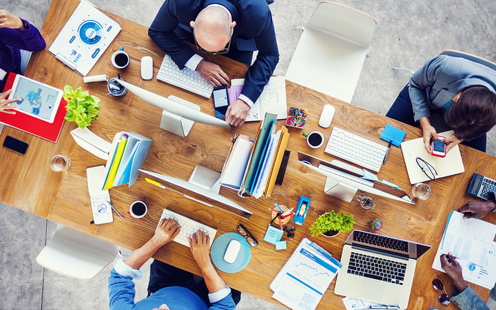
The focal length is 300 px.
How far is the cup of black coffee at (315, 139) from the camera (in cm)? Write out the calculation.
Edge pixels: (305, 139), (325, 139)
Actual size across the line of sight: about 10.7 cm
Apparent size = 325 - 305 = 20 px
Distance = focal length * actual size / apparent size = 300 * 10.7 / 20 = 160.5 cm
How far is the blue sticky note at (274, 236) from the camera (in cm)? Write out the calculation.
Edge pixels: (276, 227), (270, 243)
Actual size across the line of sight: about 9.3 cm
Apparent size = sqrt((276 - 270)^2 + (243 - 227)^2) = 17 px
Distance = focal length * actual size / apparent size = 300 * 9.3 / 17 = 164.1 cm
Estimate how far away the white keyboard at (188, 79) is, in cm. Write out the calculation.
Edge pixels: (159, 67), (213, 88)
Actual size across the line of sight: about 32.8 cm
Apparent size = sqrt((213 - 159)^2 + (88 - 67)^2) = 58 px
Distance = focal length * actual size / apparent size = 300 * 32.8 / 58 = 169.7 cm
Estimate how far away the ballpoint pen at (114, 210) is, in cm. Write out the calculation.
Edge pixels: (107, 200), (123, 220)
Actual size across the line of sight: about 13.9 cm
Apparent size = sqrt((123 - 107)^2 + (220 - 200)^2) = 26 px
Distance = focal length * actual size / apparent size = 300 * 13.9 / 26 = 160.4 cm
